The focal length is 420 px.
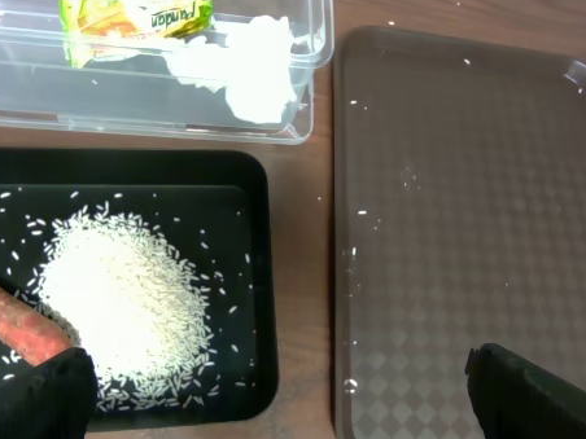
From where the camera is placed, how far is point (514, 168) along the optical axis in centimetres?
40.2

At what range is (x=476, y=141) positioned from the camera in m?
0.408

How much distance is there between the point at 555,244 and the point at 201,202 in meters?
0.310

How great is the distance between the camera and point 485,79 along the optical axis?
1.447ft

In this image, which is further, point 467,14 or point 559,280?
point 467,14

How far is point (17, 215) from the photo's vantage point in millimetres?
311

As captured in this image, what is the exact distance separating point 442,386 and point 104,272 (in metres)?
0.263

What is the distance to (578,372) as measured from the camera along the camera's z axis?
0.334 metres

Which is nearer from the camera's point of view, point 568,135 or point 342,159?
point 342,159

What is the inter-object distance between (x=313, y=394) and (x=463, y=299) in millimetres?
143

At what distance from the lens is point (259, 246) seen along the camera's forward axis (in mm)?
322

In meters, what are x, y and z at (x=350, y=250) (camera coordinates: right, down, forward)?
(0.046, 0.025, 0.343)

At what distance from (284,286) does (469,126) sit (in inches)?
9.64

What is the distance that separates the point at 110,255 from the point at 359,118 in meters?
0.248

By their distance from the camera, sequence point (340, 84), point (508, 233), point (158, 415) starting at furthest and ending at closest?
point (340, 84)
point (508, 233)
point (158, 415)

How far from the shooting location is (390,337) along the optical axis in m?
0.321

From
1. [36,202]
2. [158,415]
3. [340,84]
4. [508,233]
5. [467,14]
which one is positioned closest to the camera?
[158,415]

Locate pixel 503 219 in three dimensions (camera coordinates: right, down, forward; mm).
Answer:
(187, 0, 378)

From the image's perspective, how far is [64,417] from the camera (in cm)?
8.1

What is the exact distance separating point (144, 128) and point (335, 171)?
0.168 m

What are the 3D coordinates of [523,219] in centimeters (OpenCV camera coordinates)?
(20.6, 0.0, 38.2)

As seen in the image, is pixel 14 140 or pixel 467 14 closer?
pixel 14 140

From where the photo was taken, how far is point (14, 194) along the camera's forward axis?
1.040ft
